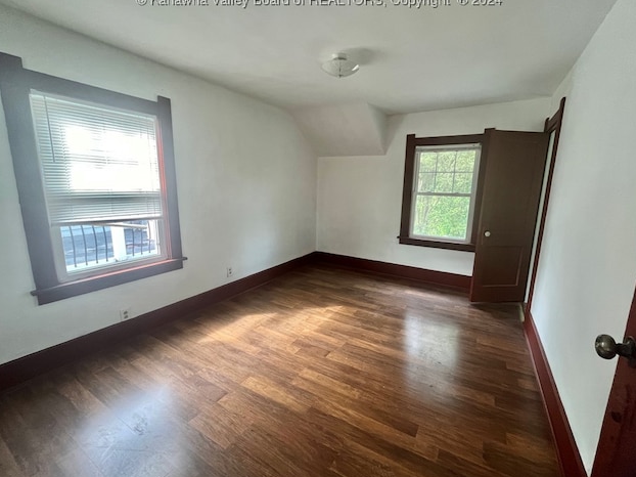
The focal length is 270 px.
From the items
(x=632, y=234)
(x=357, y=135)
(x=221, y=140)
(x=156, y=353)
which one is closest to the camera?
(x=632, y=234)

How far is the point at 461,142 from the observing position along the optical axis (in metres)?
3.47

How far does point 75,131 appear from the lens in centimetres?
196

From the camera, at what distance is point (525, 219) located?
9.96 ft

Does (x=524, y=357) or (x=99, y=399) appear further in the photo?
(x=524, y=357)

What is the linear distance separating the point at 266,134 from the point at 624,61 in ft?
10.4

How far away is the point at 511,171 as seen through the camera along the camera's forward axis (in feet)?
9.70

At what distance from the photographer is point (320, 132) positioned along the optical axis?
13.1ft

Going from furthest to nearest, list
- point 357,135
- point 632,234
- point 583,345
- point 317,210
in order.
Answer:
point 317,210, point 357,135, point 583,345, point 632,234

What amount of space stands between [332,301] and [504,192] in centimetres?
231

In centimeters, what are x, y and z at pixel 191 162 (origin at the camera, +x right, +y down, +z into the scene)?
(-127, -77, 272)

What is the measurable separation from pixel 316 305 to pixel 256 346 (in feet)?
3.22

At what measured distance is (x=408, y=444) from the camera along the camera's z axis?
4.88 feet

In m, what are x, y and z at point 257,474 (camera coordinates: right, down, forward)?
(-0.30, 1.15, 1.33)

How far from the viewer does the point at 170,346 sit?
2334mm

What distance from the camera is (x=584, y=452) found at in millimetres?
1197

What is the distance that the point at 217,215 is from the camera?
3067mm

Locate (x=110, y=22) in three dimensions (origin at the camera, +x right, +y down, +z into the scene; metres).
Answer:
(-1.33, -1.40, 1.73)

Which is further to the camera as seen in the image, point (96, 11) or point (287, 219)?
point (287, 219)

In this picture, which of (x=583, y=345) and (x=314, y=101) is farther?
(x=314, y=101)

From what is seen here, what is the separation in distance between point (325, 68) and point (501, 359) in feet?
9.12

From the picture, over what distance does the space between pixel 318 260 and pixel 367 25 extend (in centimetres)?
373

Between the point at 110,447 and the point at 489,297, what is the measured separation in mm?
3665
